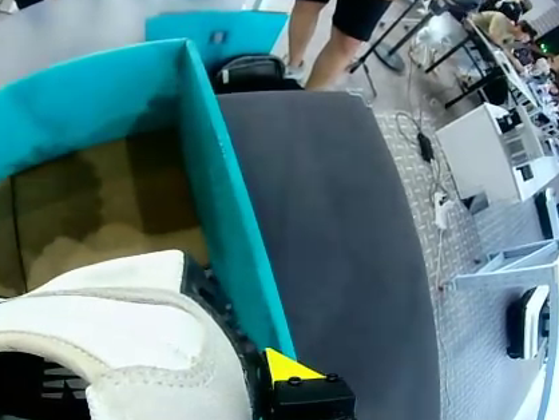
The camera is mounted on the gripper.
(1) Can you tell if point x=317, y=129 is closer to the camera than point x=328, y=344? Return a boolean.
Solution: False
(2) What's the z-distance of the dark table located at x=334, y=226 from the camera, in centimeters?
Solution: 35.8
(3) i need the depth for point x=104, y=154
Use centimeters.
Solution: 26.4
